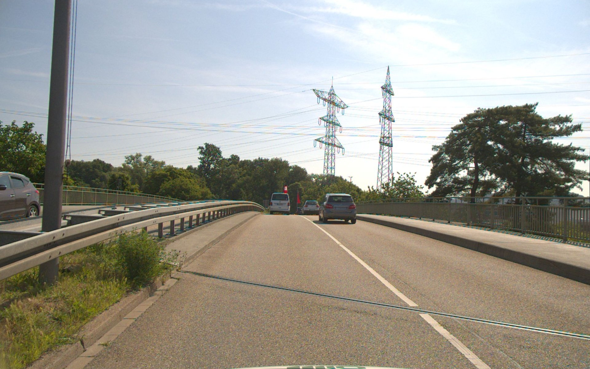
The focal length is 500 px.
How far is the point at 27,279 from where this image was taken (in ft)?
18.3

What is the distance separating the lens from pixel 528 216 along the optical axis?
16877 mm

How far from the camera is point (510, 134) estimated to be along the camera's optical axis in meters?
33.3

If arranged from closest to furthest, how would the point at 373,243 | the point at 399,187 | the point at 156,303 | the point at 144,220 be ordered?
the point at 156,303 → the point at 144,220 → the point at 373,243 → the point at 399,187

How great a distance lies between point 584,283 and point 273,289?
5.26 m

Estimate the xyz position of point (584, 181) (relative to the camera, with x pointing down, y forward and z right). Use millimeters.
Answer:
(-18, 36898, 21190)

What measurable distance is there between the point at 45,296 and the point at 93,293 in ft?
1.53

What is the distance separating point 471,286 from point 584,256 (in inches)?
143

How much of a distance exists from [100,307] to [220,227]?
38.2ft

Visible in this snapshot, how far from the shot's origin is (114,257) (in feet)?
22.8

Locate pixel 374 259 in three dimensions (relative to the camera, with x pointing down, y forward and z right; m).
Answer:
(1.62, 10.83, 1.62)

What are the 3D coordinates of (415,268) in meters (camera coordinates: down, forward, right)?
(1.60, 9.58, 2.23)

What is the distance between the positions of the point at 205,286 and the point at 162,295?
0.82 m

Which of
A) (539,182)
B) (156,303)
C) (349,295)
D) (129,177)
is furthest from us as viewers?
(129,177)

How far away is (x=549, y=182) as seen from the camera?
35.7 meters

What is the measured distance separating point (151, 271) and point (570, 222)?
12.5 m

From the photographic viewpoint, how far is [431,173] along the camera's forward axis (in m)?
36.2

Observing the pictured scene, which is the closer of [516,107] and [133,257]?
[133,257]

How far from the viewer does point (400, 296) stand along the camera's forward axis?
6921 millimetres

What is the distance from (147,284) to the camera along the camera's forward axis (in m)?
6.71

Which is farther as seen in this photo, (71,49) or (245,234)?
(245,234)

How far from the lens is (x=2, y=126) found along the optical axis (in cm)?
3311
